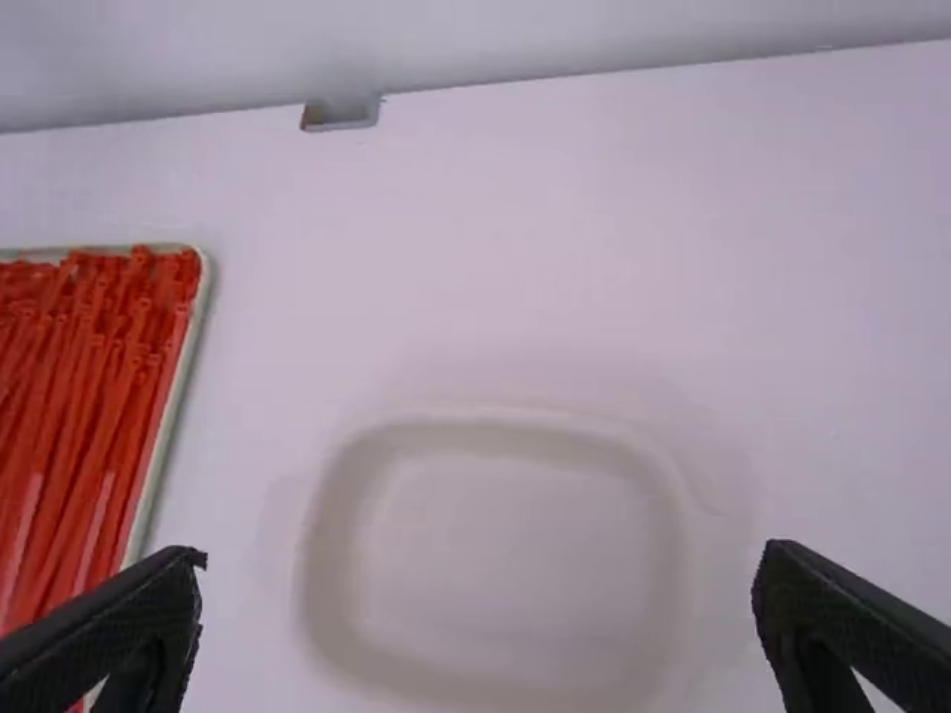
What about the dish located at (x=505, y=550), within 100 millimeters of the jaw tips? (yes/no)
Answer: No.
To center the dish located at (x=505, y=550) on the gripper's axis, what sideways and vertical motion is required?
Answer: 14 millimeters to the right; 150 millimeters down.
